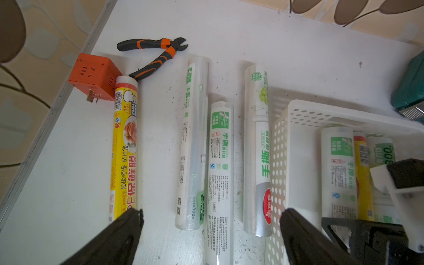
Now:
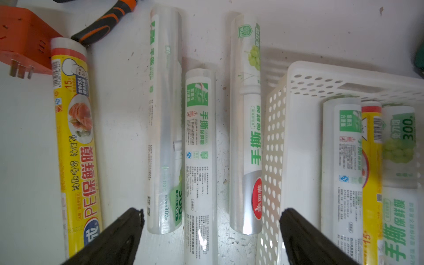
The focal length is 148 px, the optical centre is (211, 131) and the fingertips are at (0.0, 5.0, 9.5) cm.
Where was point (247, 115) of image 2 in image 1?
[258, 137]
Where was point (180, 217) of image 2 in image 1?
[203, 219]
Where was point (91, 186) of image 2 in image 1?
[133, 188]
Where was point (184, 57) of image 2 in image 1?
[210, 92]
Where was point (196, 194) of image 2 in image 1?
[218, 198]
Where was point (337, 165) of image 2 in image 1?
[330, 183]
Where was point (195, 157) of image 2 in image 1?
[218, 167]
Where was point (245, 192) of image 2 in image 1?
[257, 199]
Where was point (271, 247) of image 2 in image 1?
[278, 248]
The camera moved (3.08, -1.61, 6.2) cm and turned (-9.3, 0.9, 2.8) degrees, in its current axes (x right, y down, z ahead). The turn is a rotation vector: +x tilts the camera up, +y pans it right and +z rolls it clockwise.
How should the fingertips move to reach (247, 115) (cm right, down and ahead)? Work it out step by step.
Match in image 1: (258, 137)
Lens distortion: small
Corrected for the turn = (258, 137) rotated by (9.3, -0.9, -2.8) degrees = (255, 111)
Parallax in x = 255 - 247 = 8 px, too small to triangulate
Depth ≈ 21.2 cm
Right of the camera ≈ 5.1 cm
Down from the camera ≈ -2.1 cm
Offset = (right, down, depth) - fingertips = (5.1, -2.1, 21.2) - (0.0, 5.0, 9.5) = (5.1, -7.1, 11.7) cm
Would closing now pinch that exact spot? no
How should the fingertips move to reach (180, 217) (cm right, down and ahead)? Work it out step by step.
Match in image 1: (203, 219)
Lens distortion: small
Corrected for the turn = (203, 219) rotated by (9.3, -0.9, -2.8) degrees = (205, 189)
Parallax in y = 189 - 217 = -28 px
Pixels from centre = 189 - 131 = 58 px
Depth = (focal length * move down - pixels from centre * move ahead) / parallax = (148 * (-1.61) - 58 * 6.2) / (-28) = (-238.28 - 359.6) / (-28) = -597.88 / (-28) = 21.4 cm
Right of the camera ≈ -4.4 cm
Down from the camera ≈ 11.7 cm
Offset = (right, down, depth) - fingertips = (-4.4, 11.7, 21.4) - (0.0, 5.0, 9.5) = (-4.4, 6.7, 11.9) cm
Would closing now pinch that exact spot? no
